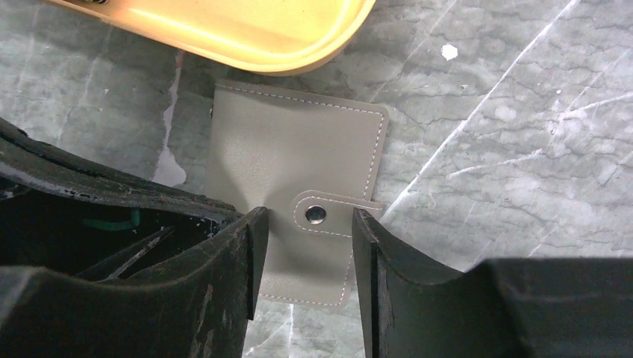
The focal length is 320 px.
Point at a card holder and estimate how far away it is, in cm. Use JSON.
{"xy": [295, 147], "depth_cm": 15.0}
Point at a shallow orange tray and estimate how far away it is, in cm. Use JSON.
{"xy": [275, 37], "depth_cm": 14.2}
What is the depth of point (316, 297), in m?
0.175
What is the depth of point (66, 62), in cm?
15.0
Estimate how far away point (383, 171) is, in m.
0.160
